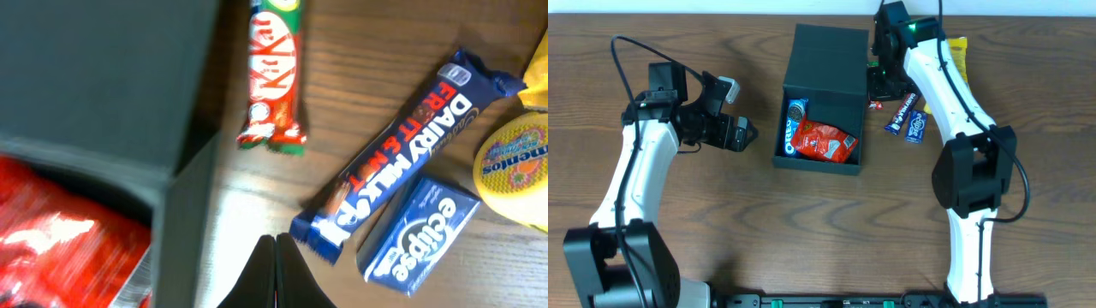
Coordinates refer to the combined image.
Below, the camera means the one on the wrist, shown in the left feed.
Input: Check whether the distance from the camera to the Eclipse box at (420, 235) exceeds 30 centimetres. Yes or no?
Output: no
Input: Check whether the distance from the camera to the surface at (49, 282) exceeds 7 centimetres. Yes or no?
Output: yes
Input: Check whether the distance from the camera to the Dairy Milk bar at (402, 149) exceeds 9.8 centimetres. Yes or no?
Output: yes
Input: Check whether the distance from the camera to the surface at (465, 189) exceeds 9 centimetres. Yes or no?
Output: yes
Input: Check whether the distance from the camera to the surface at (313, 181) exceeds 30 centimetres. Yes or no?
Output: no
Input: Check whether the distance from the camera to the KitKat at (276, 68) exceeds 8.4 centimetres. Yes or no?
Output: yes
